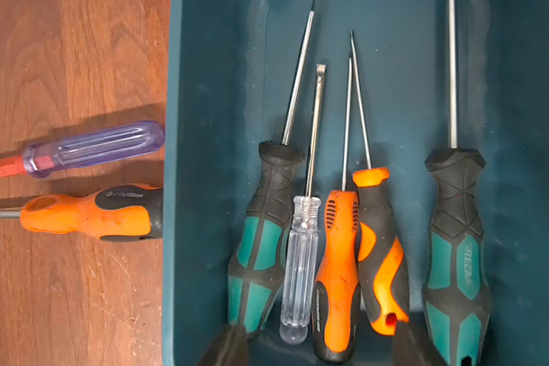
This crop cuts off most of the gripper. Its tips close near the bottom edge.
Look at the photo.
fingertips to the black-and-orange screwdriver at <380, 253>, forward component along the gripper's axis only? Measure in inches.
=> 3.1 inches more.
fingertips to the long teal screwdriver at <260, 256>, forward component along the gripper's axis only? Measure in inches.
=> 3.1 inches more.
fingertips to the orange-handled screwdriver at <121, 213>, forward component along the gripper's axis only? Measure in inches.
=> 3.7 inches more.
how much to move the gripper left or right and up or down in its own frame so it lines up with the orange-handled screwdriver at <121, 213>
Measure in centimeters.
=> It's 11.1 centimeters left and 2.9 centimeters down in the gripper's frame.
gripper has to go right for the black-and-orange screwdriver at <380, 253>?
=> yep
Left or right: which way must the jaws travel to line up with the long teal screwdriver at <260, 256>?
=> Hmm, left.
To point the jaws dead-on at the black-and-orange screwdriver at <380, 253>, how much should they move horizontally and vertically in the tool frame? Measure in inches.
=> Go 1.0 inches right and 1.6 inches down.
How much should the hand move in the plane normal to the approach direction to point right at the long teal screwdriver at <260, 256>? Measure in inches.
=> In the end effector's frame, pointing the fingers straight at the long teal screwdriver at <260, 256> calls for a shift of 1.4 inches left and 1.7 inches down.
